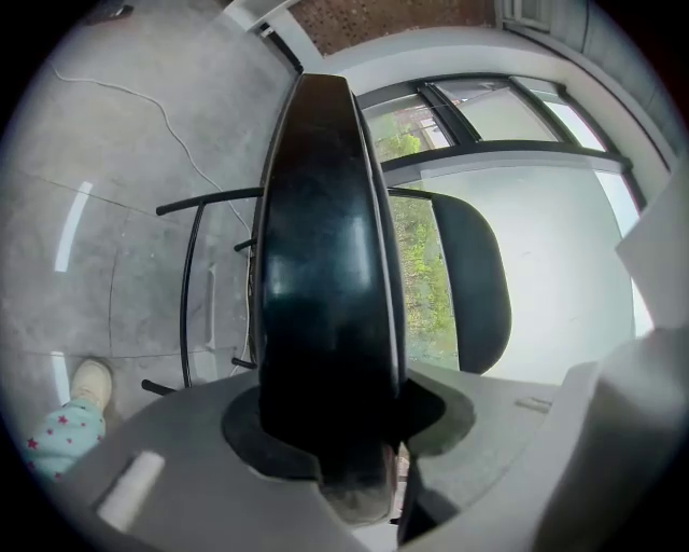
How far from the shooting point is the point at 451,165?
1.986 ft

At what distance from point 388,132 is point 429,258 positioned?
3.371 feet

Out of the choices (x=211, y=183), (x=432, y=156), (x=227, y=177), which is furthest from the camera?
(x=432, y=156)

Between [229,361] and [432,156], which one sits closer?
[229,361]

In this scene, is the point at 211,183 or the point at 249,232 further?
the point at 249,232

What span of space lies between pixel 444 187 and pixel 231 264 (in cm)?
99.9

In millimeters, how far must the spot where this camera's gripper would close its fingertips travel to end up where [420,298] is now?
663

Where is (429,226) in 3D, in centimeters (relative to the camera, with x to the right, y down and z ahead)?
(39.8, -24.1, 70.9)

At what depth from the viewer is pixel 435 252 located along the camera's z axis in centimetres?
67.9

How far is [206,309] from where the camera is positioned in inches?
16.94

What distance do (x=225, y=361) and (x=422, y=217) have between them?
3.380 ft

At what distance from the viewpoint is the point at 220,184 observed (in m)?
0.497

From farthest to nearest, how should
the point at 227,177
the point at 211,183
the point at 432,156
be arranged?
the point at 432,156 > the point at 227,177 > the point at 211,183

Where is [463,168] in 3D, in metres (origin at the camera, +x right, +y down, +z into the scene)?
(0.579, -0.534, 0.609)

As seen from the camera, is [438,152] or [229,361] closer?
[229,361]

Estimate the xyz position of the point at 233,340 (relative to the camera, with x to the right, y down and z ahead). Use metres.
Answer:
(-0.402, 0.224, 0.498)

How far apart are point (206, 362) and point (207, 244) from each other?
39.2 centimetres

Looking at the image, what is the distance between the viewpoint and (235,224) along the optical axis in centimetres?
56.3

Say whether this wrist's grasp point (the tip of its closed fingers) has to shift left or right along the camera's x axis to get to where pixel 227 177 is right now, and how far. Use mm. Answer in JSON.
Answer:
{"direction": "left", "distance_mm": 493}

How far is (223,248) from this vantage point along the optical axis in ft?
1.677

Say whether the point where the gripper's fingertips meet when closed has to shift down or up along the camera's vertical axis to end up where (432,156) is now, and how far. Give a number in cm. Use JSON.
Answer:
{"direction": "up", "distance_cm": 60.8}

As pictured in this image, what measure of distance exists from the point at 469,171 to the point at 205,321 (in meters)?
1.280

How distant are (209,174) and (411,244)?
0.914 metres

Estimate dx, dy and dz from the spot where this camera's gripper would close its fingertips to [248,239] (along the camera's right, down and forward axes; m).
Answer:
(-0.413, -0.211, 0.506)

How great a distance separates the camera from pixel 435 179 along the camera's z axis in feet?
2.262

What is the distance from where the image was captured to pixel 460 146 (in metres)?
0.537

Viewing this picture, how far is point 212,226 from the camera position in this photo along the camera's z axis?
1.561 ft
